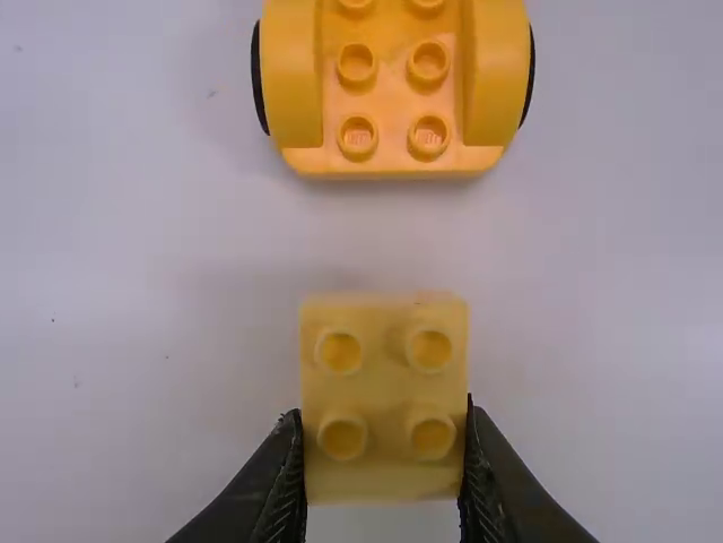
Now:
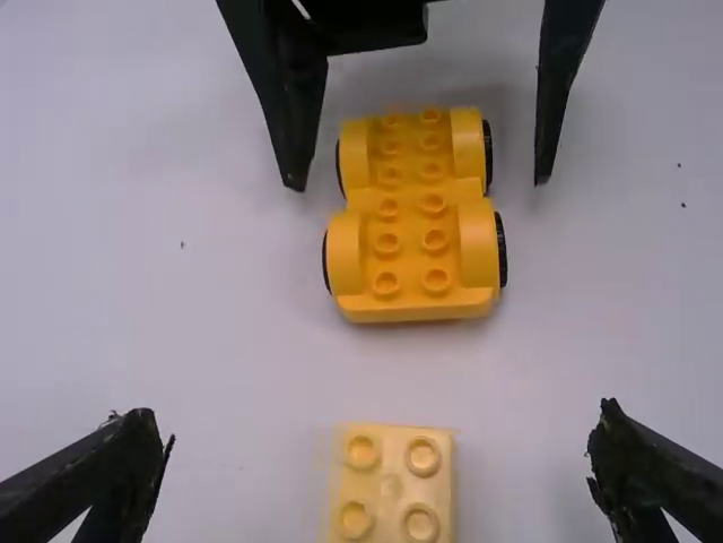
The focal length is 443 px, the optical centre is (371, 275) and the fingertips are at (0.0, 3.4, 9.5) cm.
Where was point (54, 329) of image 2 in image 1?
out of view
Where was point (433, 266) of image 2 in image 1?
[425, 108]
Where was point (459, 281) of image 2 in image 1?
[460, 134]
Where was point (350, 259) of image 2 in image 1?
[302, 92]
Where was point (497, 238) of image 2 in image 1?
[529, 74]
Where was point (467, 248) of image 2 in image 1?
[483, 90]
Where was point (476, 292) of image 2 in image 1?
[481, 152]
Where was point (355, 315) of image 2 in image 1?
[308, 174]
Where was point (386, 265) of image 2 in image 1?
[356, 101]
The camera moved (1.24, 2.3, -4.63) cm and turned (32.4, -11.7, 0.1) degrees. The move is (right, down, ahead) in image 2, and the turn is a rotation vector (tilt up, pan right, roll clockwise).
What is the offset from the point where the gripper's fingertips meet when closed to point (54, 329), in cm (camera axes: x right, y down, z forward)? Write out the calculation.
Same point in image 1: out of view, so can't triangulate
Depth by eye: about 19.0 cm
Right of the camera: about -13.8 cm
Down from the camera: about 2.3 cm
Offset = (right, down, depth) - fingertips = (-13.8, 2.3, 19.0) - (0.0, 3.4, 9.5) = (-13.8, -1.1, 9.5) cm
Would the fingertips close on that exact spot? no
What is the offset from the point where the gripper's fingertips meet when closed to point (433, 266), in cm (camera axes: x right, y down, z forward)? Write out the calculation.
Same point in image 1: (425, 108)
Lens distortion: small
Corrected for the turn = (425, 108) rotated by (-32.4, 11.7, -0.1) degrees = (518, 366)
Parallax in y = 366 - 266 = 100 px
Pixels from centre = 366 - 275 = 91 px
Depth = (focal length * move down - pixels from centre * move ahead) / parallax = (443 * 2.3 - 91 * (-4.63)) / 100 = (1018.9 - (-421.33)) / 100 = 1440.23 / 100 = 14.4 cm
Right of the camera = (x - centre x) * depth / focal length = (433 - 371) * 14.4 / 443 = 2.0 cm
Down from the camera = (y - centre y) * depth / focal length = (266 - 275) * 14.4 / 443 = -0.3 cm
Offset = (right, down, depth) - fingertips = (2.0, -0.3, 14.4) - (0.0, 3.4, 9.5) = (2.0, -3.7, 4.9) cm
Would the fingertips close on that exact spot? no
